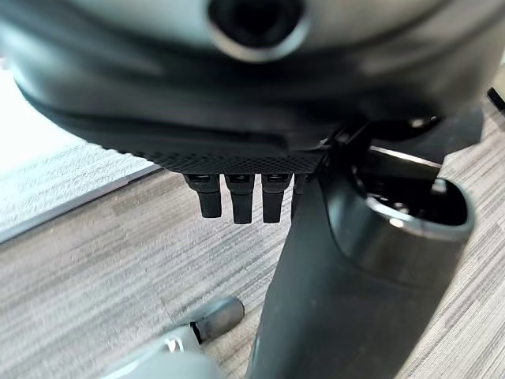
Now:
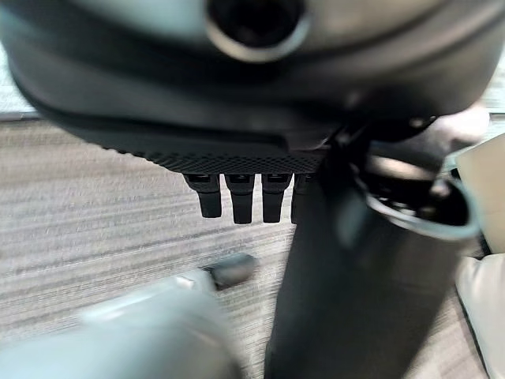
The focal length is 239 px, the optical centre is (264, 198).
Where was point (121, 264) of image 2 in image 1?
[260, 272]
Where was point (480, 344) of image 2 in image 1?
out of view
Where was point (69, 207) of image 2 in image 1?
[203, 239]
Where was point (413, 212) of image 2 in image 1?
on the gripper
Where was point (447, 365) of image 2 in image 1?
out of view
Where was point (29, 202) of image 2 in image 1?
[172, 246]
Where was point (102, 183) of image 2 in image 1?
hidden
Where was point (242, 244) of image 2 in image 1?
hidden
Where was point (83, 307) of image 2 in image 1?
[246, 317]
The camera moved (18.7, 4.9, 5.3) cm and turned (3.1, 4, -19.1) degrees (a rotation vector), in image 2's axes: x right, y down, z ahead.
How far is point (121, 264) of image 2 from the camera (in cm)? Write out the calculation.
Match in image 1: (260, 272)
Lens distortion: small
With the camera's turn undone = (260, 272) rotated by (-3.1, -4, 19.1) degrees = (217, 278)
Disparity in x = 217 - 121 = 96 px
Pixels from centre = 217 - 264 = -47 px
Depth = (focal length * move right - pixels from centre * move ahead) / disparity = (239 * 18.7 - (-47) * 5.3) / 96 = (4469.3 - (-249.1)) / 96 = 4718.4 / 96 = 49.1 cm
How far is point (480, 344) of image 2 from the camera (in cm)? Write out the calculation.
Match in image 1: out of view, so can't triangulate
Depth by eye ~ 71.6 cm
